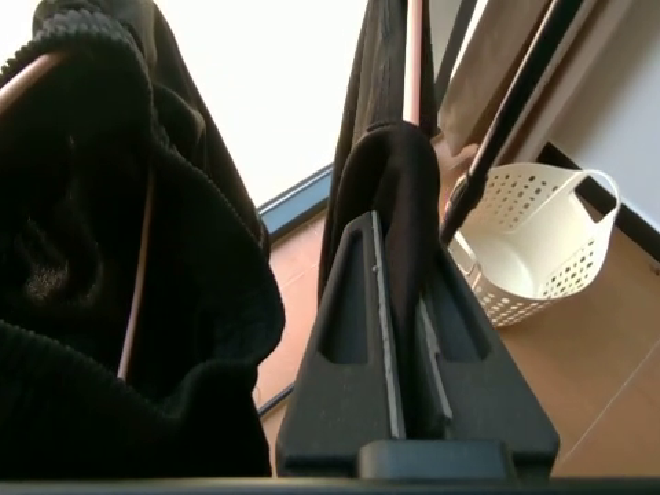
Who's closer to the camera, pixel (193, 384) or pixel (629, 125)? -> pixel (193, 384)
Who's closer to the camera, pixel (634, 195) or pixel (151, 283)? -> pixel (151, 283)
Who's closer to the camera, pixel (79, 235) or pixel (605, 127)? -> pixel (79, 235)
I want to know how far pixel (289, 369) is from the camera. Use cm. Number only. -> 122.4
Compute the norm of the vector from pixel (151, 283) to pixel (634, 195). Use cm. Number only. -> 148.3
